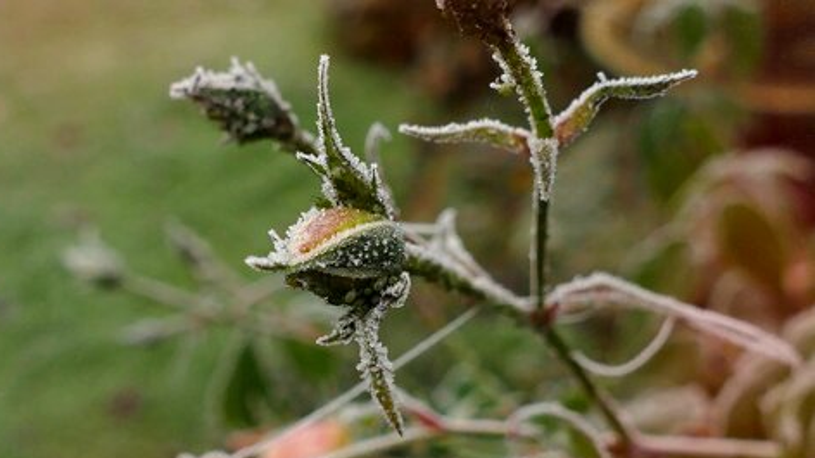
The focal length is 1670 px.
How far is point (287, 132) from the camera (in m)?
0.275
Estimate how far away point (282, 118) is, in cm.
27.4
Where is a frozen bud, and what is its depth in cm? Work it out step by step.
Position in the image: (339, 254)
Opposite edges: (247, 260), (404, 253)
Size in the image = sqrt((404 - 247)^2 + (260 - 253)^2) = 157 px
Actual size ≈ 2.1 cm
Distance from the camera = focal length * actual size / size in the image = 1670 * 2.1 / 157 = 22.3 cm
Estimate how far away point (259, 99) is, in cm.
27.1
